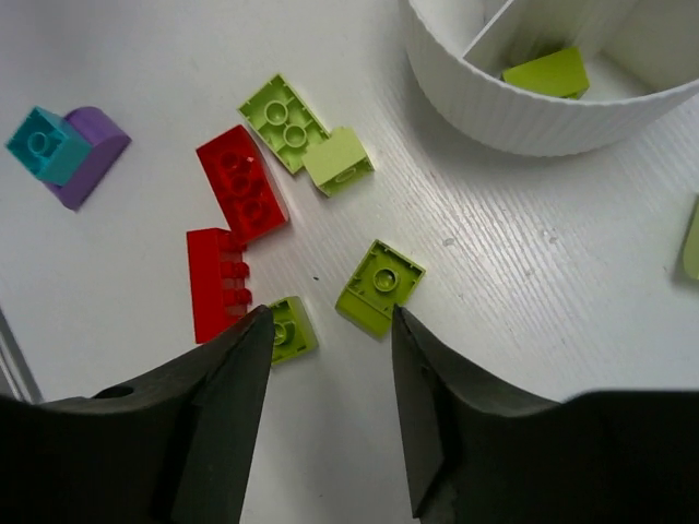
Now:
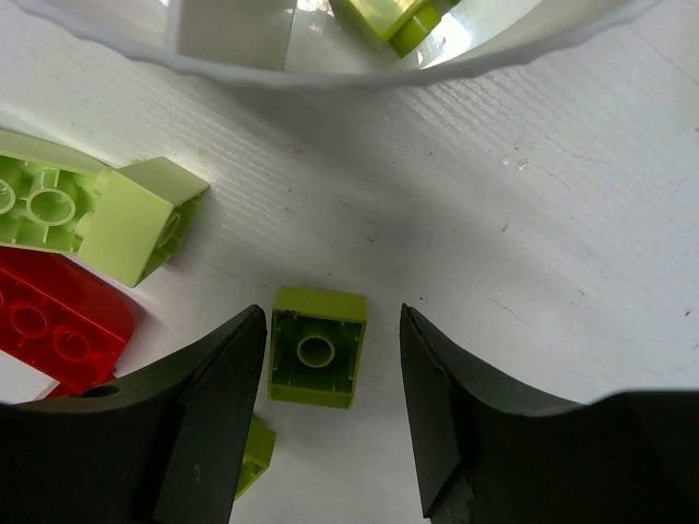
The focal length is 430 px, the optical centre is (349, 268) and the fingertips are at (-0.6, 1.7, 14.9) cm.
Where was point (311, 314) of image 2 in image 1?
[396, 251]
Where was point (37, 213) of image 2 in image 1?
[287, 135]
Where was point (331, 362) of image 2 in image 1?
[391, 290]
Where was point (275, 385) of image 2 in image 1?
[347, 291]
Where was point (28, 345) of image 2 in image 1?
[229, 199]
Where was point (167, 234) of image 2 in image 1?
[343, 177]
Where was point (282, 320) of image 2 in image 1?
[377, 249]
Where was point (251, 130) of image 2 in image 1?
[412, 155]
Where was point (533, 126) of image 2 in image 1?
[568, 221]
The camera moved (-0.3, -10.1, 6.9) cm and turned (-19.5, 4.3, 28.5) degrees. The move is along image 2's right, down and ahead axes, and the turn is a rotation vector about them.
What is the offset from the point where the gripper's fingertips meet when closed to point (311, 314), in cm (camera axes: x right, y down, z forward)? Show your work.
Match in image 1: (396, 251)
Lens distortion: small
Without the rotation = (396, 251) rotated by (19.5, -4.3, -28.5) degrees = (314, 89)
Parallax in y = 89 - 314 = -225 px
Pixels from centre = 89 - 268 = -179 px
Depth = (focal length × move down - pixels from centre × move ahead) / parallax = (430 × (-10.1) - (-179) × 6.9) / (-225) = (-4343 - (-1235.1)) / (-225) = -3107.9 / (-225) = 13.8 cm
Right of the camera = (x - centre x) × depth / focal length = (311 - 349) × 13.8 / 430 = -1.2 cm
Down from the camera = (y - centre y) × depth / focal length = (314 - 268) × 13.8 / 430 = 1.5 cm
From the fingertips = (right, down, depth) - fingertips = (-1.2, 1.5, 13.8) - (-0.6, 1.7, 14.9) = (-0.6, -0.2, -1.1) cm
Is that point where the fingertips would close? yes
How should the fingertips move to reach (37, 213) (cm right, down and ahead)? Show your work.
Match in image 1: (287, 135)
Lens distortion: small
Without the rotation = (287, 135) rotated by (19.5, -4.3, -28.5) degrees = (134, 18)
Parallax in y = 18 - 213 = -195 px
Pixels from centre = 18 - 268 = -250 px
Depth = (focal length × move down - pixels from centre × move ahead) / parallax = (430 × (-10.1) - (-250) × 6.9) / (-195) = (-4343 - (-1725)) / (-195) = -2618 / (-195) = 13.4 cm
Right of the camera ≈ -9.9 cm
Down from the camera ≈ -1.7 cm
From the fingertips = (right, down, depth) - fingertips = (-9.9, -1.7, 13.4) - (-0.6, 1.7, 14.9) = (-9.3, -3.4, -1.5) cm
Is that point where the fingertips would close? no
